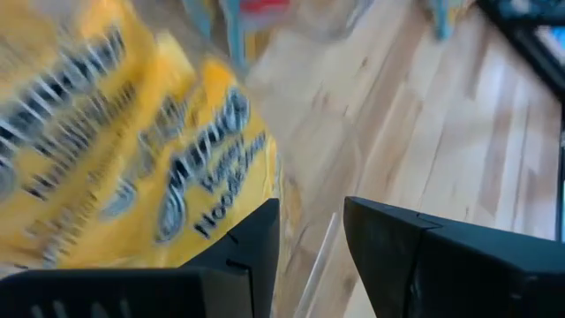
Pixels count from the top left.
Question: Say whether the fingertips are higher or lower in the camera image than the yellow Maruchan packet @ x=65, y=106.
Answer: lower

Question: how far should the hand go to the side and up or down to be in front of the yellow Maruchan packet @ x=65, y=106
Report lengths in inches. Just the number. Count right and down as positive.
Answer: [-4.1, -1.4]

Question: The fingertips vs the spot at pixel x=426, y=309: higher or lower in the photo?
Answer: higher

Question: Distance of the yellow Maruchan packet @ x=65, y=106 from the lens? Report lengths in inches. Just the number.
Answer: 4.8

